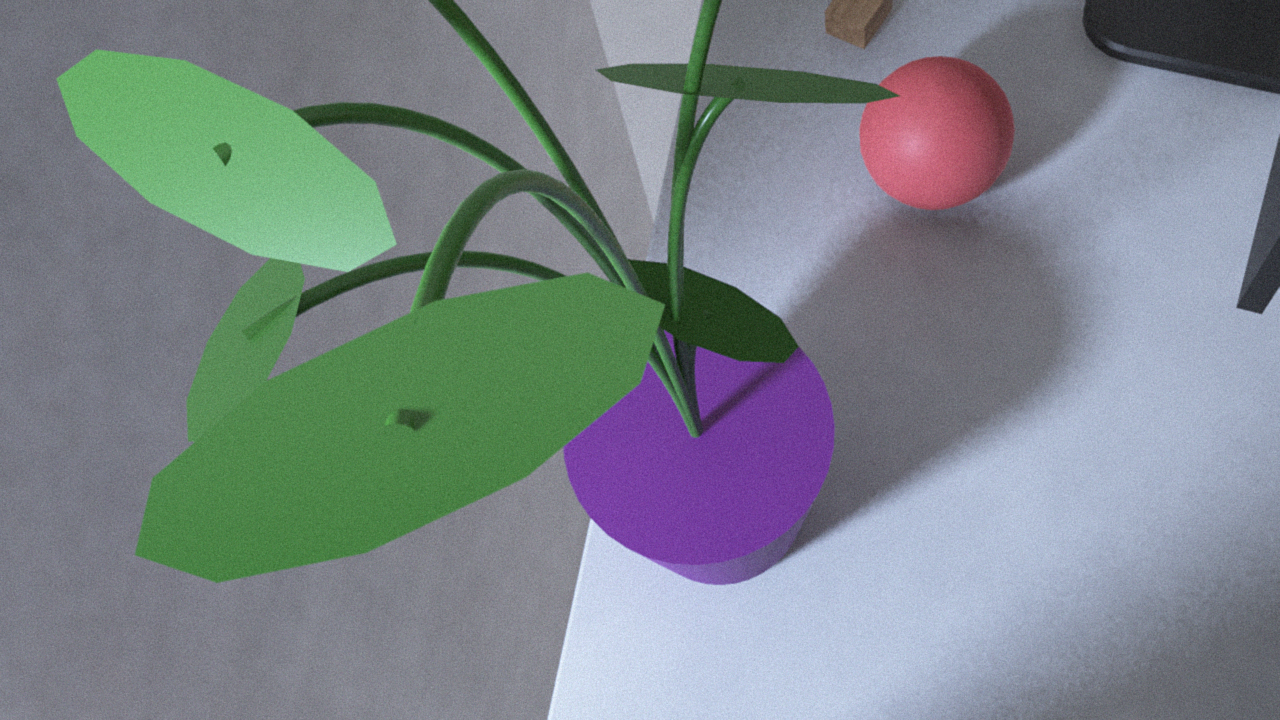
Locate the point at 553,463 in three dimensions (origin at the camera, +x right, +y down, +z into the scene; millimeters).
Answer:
(-82, 98, 1227)

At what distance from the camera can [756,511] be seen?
45.7 centimetres

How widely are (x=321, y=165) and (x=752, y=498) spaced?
0.27 metres

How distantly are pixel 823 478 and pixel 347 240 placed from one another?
0.27m

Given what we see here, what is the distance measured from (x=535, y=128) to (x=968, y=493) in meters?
0.31

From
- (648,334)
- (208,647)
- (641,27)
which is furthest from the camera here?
(641,27)

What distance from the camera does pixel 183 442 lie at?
60.4 centimetres

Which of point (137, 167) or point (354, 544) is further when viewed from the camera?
point (137, 167)

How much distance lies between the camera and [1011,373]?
55.7cm

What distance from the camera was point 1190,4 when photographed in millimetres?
606

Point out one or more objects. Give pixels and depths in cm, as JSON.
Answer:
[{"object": "ball", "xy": [937, 133], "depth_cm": 54.0}]

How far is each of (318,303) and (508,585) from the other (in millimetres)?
885

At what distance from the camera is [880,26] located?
0.64m

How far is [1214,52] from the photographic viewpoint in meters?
0.59

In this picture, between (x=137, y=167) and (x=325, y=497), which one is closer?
(x=325, y=497)

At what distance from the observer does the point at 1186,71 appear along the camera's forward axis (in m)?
0.60

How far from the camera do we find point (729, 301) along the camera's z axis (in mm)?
409

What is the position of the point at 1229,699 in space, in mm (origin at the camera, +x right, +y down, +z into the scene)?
(224, 129, 492)
